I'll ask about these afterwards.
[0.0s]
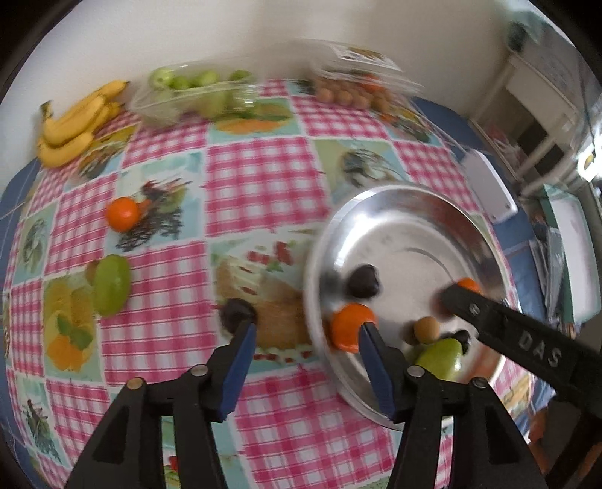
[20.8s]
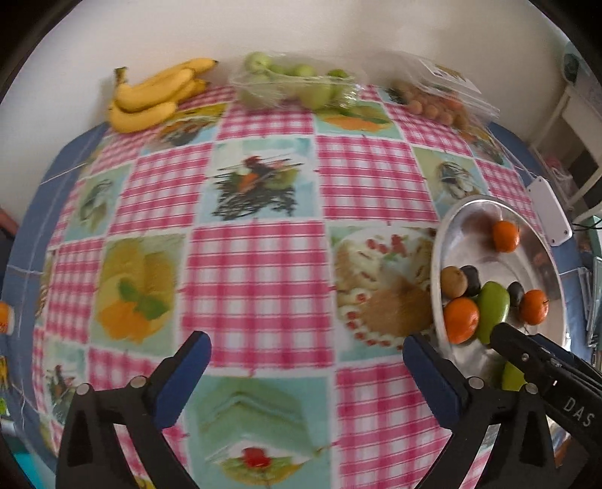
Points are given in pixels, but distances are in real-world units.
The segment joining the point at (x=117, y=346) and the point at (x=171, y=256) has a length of 10 cm.
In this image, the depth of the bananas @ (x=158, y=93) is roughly 23 cm.
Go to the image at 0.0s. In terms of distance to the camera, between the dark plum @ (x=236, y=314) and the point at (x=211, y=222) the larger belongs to the point at (x=211, y=222).
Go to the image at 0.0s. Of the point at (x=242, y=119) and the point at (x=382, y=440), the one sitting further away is the point at (x=242, y=119).
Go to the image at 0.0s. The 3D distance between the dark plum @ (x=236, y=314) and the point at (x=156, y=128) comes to 28 cm.
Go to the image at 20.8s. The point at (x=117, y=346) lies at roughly 15 cm from the camera.
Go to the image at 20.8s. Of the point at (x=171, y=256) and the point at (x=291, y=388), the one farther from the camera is the point at (x=171, y=256).
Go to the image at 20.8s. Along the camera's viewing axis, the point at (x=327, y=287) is 18 cm out.
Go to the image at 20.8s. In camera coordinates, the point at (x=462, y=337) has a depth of 14 cm.
